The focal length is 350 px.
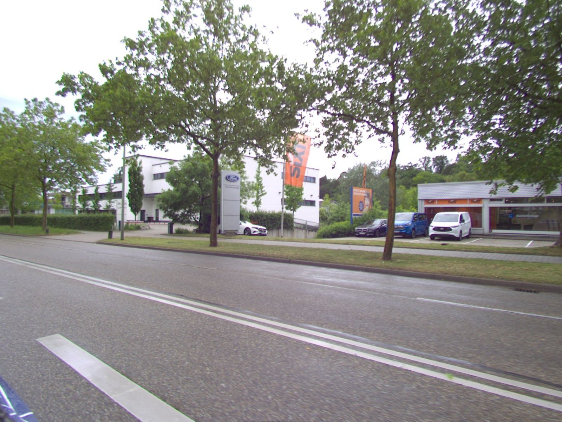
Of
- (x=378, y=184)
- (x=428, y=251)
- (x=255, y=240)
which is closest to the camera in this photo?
(x=428, y=251)

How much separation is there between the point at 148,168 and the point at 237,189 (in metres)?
35.5

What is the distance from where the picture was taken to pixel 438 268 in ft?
34.6

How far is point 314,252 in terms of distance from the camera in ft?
48.8

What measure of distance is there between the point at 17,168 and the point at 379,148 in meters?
28.8

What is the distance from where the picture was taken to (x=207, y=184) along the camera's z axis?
27.4 meters

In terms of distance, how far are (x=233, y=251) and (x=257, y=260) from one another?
2.05 meters

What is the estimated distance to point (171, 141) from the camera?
1368 centimetres

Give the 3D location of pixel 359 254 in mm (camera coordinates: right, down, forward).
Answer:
(3113, 1669, 13885)

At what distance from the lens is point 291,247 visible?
17.2 meters

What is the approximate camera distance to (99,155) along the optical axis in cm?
3565

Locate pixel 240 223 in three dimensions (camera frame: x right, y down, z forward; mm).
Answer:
(-3095, 889, 26491)

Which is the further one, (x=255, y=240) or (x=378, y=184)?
(x=378, y=184)

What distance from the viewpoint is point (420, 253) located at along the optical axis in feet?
47.1

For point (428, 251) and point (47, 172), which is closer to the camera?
point (428, 251)

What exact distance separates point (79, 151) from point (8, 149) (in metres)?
5.28

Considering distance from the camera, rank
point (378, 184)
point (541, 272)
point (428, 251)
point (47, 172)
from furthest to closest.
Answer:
point (378, 184)
point (47, 172)
point (428, 251)
point (541, 272)

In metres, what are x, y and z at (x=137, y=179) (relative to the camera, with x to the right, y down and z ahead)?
(-15.72, -3.40, 38.14)

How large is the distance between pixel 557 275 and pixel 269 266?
316 inches

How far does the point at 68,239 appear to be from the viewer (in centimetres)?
2748

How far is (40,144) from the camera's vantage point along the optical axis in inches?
1184

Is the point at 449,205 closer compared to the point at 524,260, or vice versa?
the point at 524,260

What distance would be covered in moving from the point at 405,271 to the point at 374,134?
18.3 feet
